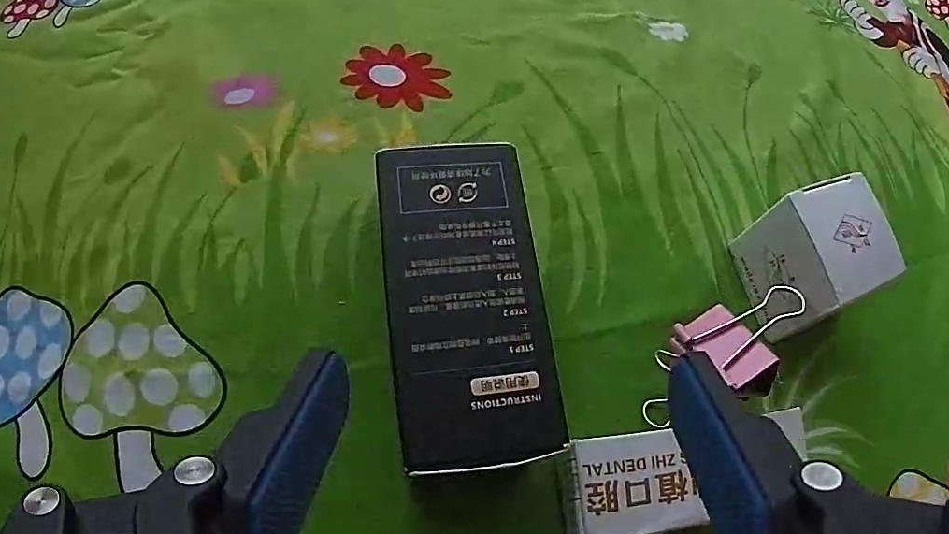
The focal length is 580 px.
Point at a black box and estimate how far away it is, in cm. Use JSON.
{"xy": [469, 307], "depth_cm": 13.6}
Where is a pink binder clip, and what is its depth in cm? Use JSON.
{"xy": [731, 353], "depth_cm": 16.0}
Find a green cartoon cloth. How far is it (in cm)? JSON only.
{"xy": [516, 26], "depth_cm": 23.8}
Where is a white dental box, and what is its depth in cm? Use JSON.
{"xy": [628, 494], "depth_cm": 14.2}
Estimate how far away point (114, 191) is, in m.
0.172
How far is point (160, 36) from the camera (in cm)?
20.7
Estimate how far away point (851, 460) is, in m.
0.170
